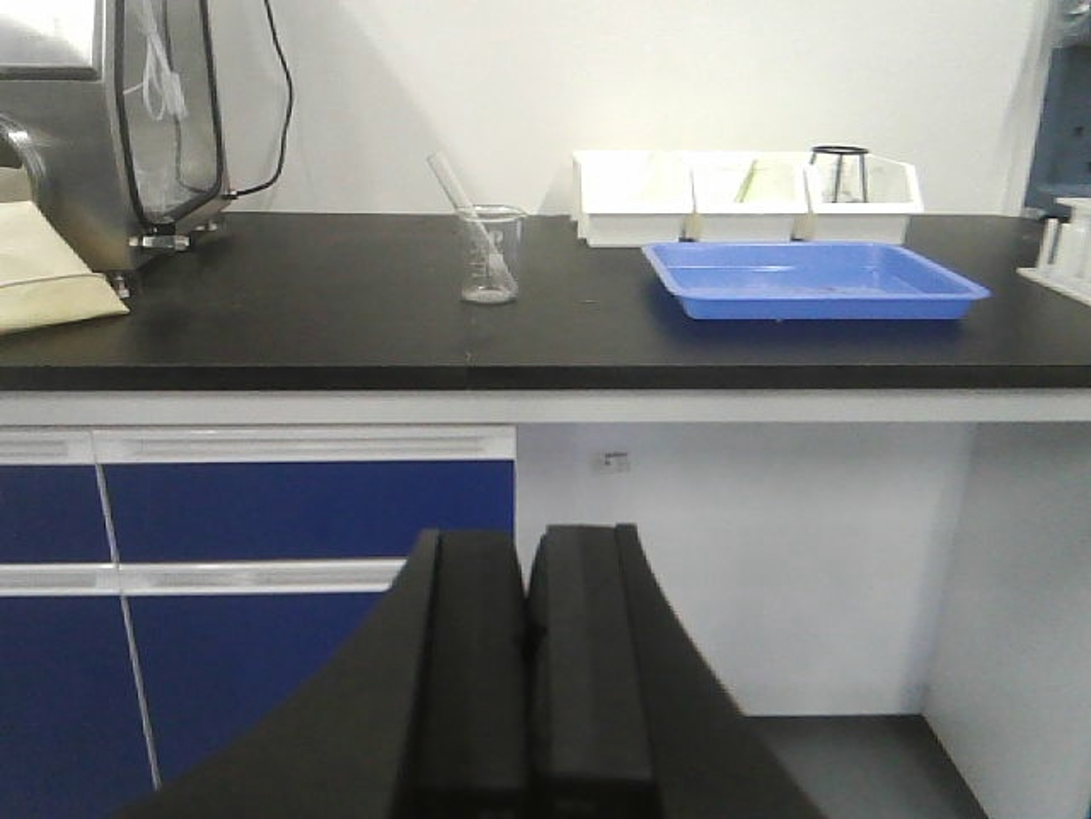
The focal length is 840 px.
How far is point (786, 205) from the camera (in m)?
1.162
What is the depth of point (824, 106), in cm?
139.1
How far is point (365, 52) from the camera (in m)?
1.347
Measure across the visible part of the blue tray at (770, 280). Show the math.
Physical size ≈ 32.7 cm
Edge pixels: (662, 280), (969, 280)
Size in pixels = 969 - 662 = 307 px
